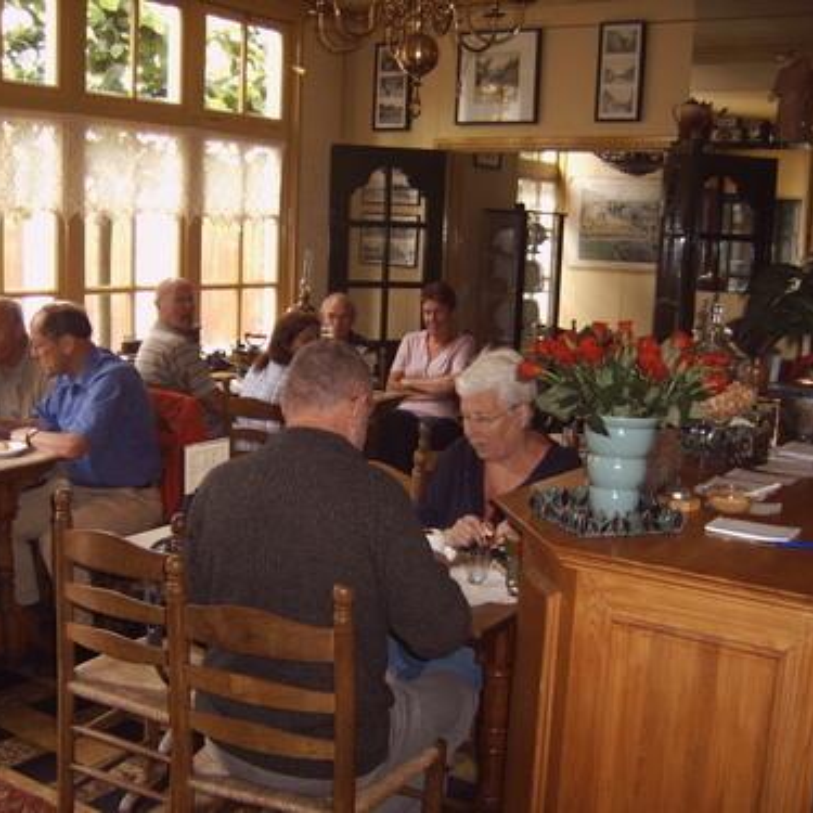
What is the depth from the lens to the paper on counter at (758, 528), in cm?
249.2
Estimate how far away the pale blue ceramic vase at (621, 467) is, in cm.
251.2
